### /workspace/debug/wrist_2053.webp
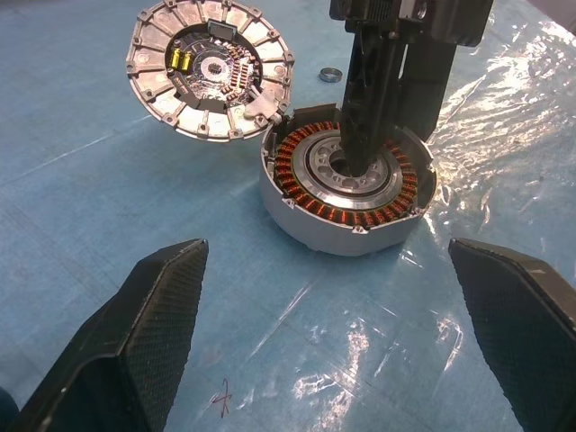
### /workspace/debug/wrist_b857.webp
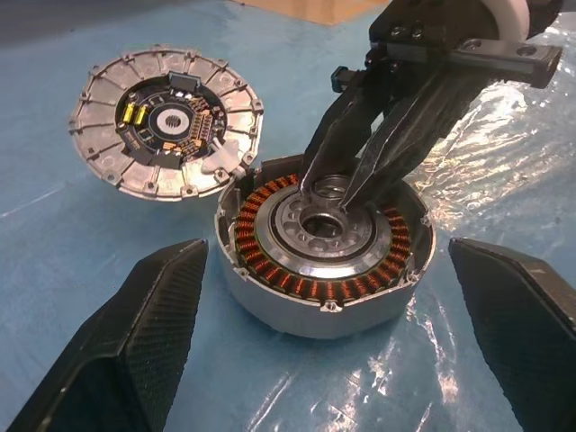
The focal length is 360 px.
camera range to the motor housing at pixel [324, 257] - 14.3 cm
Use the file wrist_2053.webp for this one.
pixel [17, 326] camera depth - 15.1 cm
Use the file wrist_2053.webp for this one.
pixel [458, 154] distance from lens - 24.7 cm
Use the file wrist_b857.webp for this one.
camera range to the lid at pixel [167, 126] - 17.5 cm
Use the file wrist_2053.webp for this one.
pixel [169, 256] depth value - 8.5 cm
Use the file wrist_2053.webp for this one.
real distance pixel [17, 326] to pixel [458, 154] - 26.9 cm
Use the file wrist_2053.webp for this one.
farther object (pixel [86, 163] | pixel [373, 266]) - Pixel [86, 163]
